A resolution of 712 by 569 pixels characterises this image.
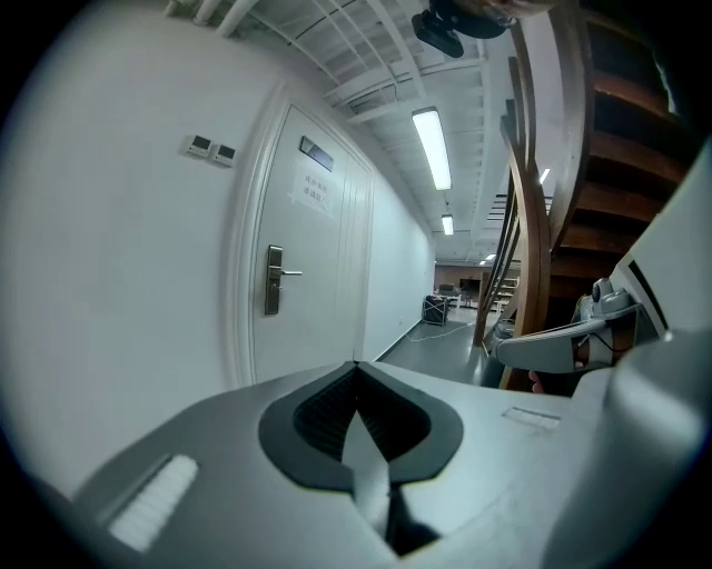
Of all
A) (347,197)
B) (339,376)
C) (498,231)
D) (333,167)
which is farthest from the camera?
(498,231)

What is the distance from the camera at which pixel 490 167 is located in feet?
4.457

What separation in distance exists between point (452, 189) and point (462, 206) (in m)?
0.673

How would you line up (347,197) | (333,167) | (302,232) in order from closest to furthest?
(302,232) < (333,167) < (347,197)

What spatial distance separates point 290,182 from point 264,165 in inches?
6.59

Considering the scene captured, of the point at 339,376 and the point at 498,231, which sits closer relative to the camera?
the point at 339,376

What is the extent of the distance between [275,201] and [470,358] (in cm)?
281.2

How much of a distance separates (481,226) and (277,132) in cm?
388.5

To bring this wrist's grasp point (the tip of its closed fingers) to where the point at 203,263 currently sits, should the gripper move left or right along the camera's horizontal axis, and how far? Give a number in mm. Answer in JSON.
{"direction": "left", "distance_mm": 556}

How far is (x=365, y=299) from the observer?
1451 mm

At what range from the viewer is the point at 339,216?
3.636 feet

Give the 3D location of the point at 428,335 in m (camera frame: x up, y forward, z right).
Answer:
(-1.000, 2.945, 1.369)

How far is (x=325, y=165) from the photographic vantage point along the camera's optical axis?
3.062 ft

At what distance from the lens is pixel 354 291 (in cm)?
133.0

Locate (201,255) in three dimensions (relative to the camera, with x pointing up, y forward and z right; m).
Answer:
(0.097, 0.472, -0.550)

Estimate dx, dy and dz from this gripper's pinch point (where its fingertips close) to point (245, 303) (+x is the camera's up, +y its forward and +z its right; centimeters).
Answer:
(-3.8, 51.7, -47.1)

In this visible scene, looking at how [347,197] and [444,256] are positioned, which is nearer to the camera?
[347,197]

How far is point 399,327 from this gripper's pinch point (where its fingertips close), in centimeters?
251.0

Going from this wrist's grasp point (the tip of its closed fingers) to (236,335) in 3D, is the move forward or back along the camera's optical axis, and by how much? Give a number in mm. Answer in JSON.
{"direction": "forward", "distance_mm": 484}

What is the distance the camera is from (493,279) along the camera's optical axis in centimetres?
182.6

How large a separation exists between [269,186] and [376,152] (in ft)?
4.492

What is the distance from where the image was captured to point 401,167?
194.5 cm

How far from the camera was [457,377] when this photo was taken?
158.9 centimetres

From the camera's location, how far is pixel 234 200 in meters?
0.541

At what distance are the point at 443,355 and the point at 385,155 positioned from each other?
108.11 inches

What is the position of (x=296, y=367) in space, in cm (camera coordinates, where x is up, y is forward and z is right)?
(-49.7, 88.7, -34.6)

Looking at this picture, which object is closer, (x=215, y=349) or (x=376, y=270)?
(x=215, y=349)
